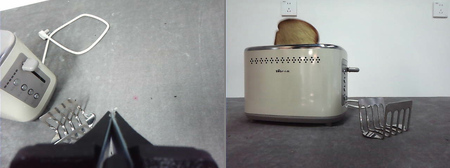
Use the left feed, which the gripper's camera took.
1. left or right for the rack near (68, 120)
Left
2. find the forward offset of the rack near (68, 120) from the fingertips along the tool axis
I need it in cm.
Approximately 21.0 cm
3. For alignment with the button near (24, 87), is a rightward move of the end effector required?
No
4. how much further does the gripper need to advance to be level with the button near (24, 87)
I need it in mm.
Approximately 194 mm
